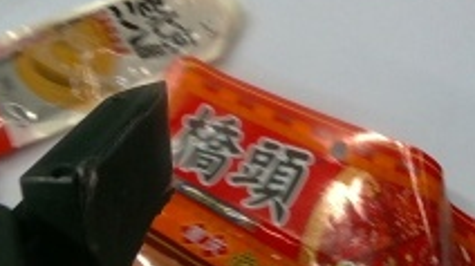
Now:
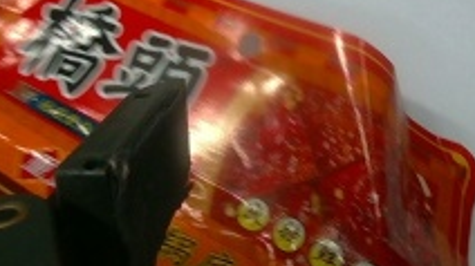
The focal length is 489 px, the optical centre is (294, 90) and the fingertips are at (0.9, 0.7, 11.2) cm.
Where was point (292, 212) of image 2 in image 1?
out of view
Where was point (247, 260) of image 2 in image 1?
out of view
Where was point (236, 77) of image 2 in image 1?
[330, 173]
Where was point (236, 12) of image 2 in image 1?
[327, 126]
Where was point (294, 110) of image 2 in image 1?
[374, 198]
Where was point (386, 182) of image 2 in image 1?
[441, 249]
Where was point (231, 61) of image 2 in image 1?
[326, 162]
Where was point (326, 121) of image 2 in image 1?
[397, 207]
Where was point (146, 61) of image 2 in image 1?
[262, 160]
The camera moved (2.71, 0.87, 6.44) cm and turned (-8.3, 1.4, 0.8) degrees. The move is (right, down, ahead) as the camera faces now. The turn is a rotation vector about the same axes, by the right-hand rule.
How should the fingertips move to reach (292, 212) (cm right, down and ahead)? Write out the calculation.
In image 1: out of view, so can't triangulate
Depth ≈ 12.6 cm
Right of the camera = (x − centre x) × depth ÷ focal length = (292 − 294) × 12.6 ÷ 489 = -0.1 cm
Down from the camera = (y − centre y) × depth ÷ focal length = (212 − 90) × 12.6 ÷ 489 = 3.1 cm
Offset = (right, down, depth) − fingertips = (-0.1, 3.1, 12.6) − (0.9, 0.7, 11.2) = (-1.0, 2.4, 1.4) cm
Between the fingers? no
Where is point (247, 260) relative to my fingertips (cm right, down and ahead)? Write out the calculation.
In image 1: out of view, so can't triangulate
Depth ≈ 12.2 cm
Right of the camera = (x − centre x) × depth ÷ focal length = (247 − 294) × 12.2 ÷ 489 = -1.2 cm
Down from the camera = (y − centre y) × depth ÷ focal length = (260 − 90) × 12.2 ÷ 489 = 4.2 cm
Offset = (right, down, depth) − fingertips = (-1.2, 4.2, 12.2) − (0.9, 0.7, 11.2) = (-2.1, 3.5, 1.0) cm
Between the fingers? no
